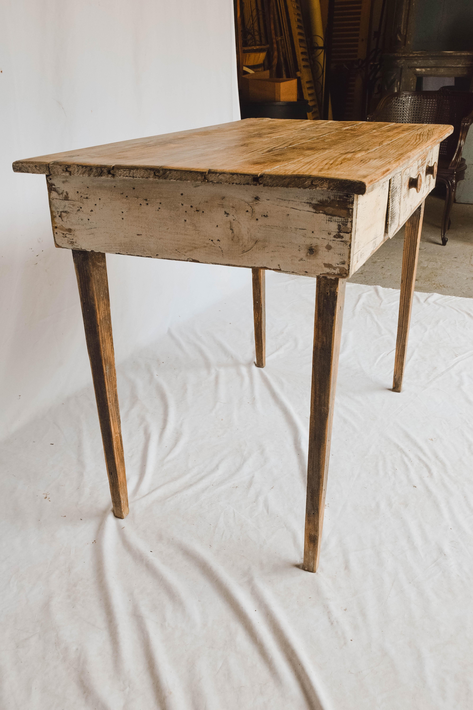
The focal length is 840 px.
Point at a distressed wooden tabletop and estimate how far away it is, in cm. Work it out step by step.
Position in the image: (257, 154)
Edge pixels: (16, 165), (452, 129)
Size in pixels = sqrt((452 - 16)**2 + (165 - 129)**2) = 437 px
Physical size ~ 100.0 cm
Distance = focal length * physical size / size in pixels = 840 * 100.0 / 437 = 192.2 cm
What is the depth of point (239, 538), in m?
2.22
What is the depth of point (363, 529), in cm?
225.2
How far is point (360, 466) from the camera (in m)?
2.52
